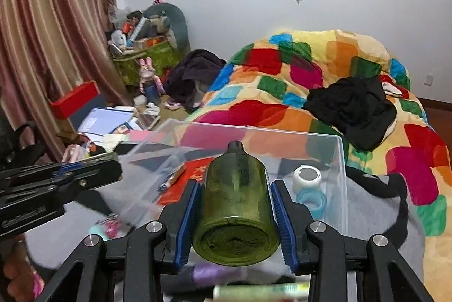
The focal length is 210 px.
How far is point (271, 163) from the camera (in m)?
0.304
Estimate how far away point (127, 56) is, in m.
1.654
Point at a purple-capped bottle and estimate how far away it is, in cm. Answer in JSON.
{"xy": [210, 273], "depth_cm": 15.7}
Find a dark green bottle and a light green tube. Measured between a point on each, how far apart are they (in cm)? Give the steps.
Dark green bottle: pixel (235, 211), depth ≈ 8.6 cm
Light green tube: pixel (262, 290), depth ≈ 15.0 cm
Difference in the image plane ≈ 10.7 cm
Depth difference = 15.0 - 8.6 = 6.4 cm
Straight-line distance = sqrt(difference in the image plane^2 + depth difference^2) = sqrt(10.7^2 + 6.4^2) = 12.5 cm
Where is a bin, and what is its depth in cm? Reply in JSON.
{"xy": [341, 181], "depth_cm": 18.3}
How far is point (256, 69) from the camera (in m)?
0.799
